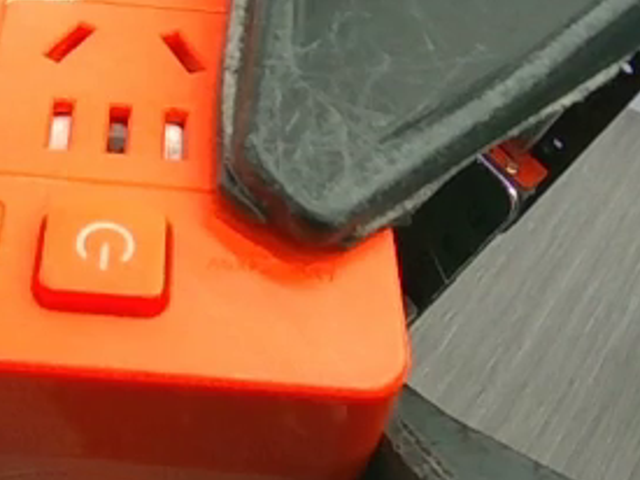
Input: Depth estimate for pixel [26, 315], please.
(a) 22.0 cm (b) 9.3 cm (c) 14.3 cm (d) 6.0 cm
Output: b
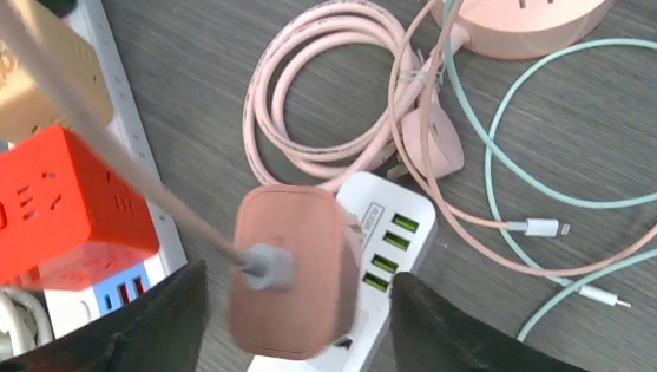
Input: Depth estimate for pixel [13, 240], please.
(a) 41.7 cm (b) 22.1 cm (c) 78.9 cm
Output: b
